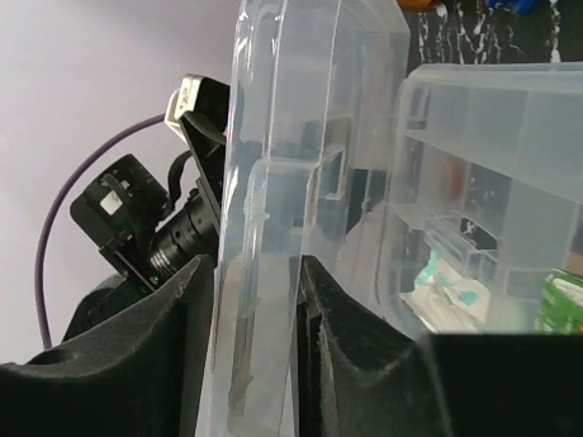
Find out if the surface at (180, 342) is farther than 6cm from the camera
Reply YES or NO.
YES
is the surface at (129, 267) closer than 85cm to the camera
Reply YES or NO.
YES
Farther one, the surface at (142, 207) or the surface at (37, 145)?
surface at (37, 145)
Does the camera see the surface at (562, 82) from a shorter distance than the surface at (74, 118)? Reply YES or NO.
YES
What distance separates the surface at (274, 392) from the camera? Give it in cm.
13.9
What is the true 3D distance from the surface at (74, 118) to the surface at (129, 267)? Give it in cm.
42.7
